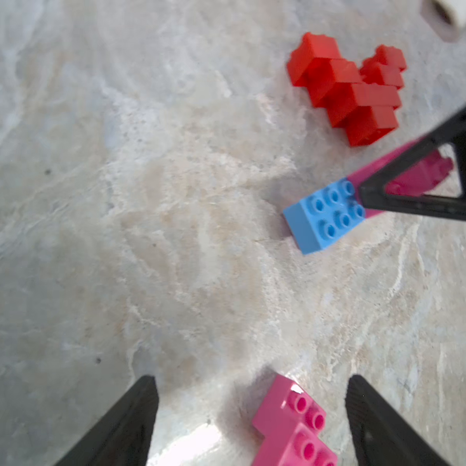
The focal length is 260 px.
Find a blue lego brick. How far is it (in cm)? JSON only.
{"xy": [329, 212], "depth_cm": 16.5}
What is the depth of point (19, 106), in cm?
13.8
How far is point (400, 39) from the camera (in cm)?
33.4
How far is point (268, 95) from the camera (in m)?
0.216
